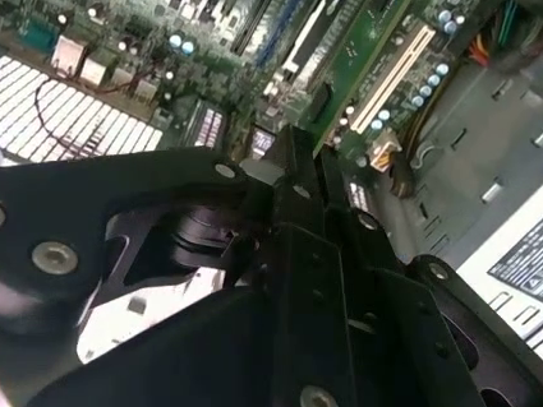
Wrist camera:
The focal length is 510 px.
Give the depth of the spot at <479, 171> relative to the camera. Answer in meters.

The depth is 0.283 m.

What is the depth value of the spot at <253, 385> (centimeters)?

About 7.1 cm from the camera.

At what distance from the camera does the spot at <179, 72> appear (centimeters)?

Maybe 36.1 cm.

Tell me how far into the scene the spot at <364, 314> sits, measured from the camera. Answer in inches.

Estimated at 4.0 in.

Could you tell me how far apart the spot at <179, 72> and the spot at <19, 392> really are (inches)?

12.7 in or so.

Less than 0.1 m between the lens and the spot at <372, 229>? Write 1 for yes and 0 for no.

0

